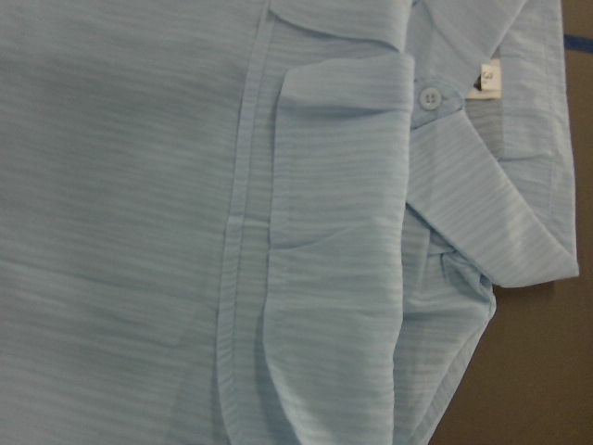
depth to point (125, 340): 8.1 inches
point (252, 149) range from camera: 9.0 inches
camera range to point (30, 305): 8.2 inches
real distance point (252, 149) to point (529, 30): 7.1 inches
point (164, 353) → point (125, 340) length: 0.8 inches
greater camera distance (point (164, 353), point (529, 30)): point (529, 30)
